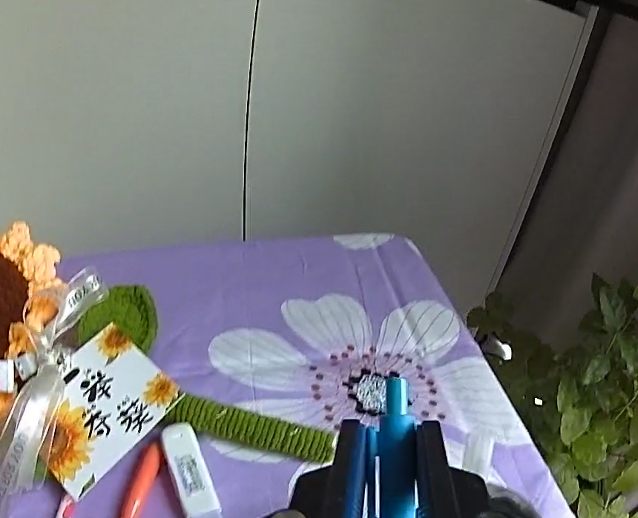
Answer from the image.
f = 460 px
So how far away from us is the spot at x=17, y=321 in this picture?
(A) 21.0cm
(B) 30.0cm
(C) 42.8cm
B
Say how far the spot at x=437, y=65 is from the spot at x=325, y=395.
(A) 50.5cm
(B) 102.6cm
A
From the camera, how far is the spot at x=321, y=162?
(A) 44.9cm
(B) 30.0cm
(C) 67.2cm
C
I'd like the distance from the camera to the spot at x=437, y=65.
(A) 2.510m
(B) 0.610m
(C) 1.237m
B
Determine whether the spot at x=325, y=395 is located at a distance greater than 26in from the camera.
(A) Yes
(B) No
B
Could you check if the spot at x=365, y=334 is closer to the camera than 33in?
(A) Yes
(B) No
A
